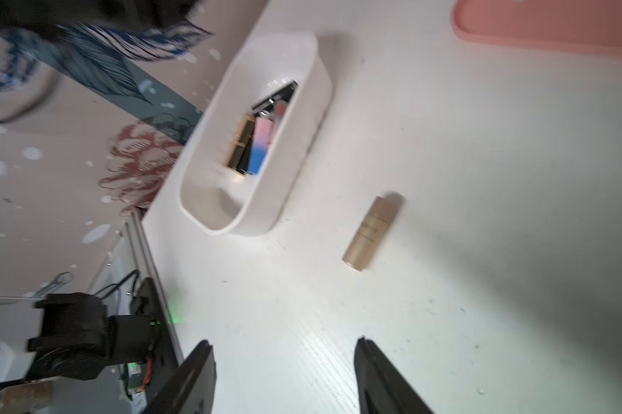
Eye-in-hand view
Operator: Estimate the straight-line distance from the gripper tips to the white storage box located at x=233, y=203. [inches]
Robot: approx 11.5 inches
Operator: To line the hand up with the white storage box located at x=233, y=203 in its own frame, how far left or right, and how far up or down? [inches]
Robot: left: 3.1 inches, down: 2.5 inches
